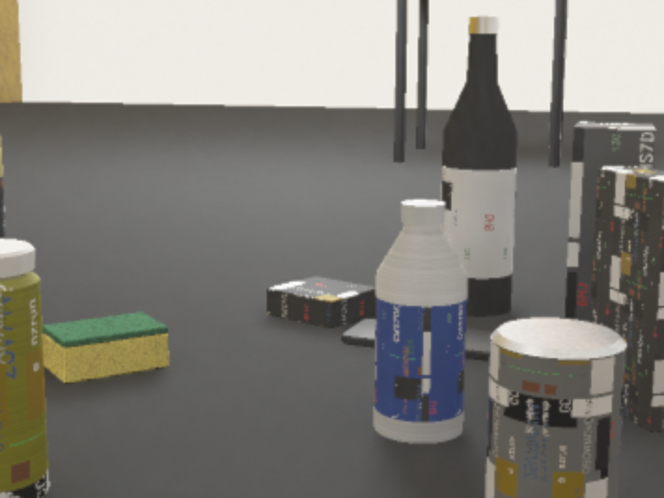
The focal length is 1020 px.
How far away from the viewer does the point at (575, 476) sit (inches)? 21.5 in
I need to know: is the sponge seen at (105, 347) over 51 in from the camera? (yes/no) no
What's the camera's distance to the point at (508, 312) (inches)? 41.8 in
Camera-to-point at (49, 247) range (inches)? 55.4 in
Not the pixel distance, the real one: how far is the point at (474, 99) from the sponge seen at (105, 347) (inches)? 17.3 in
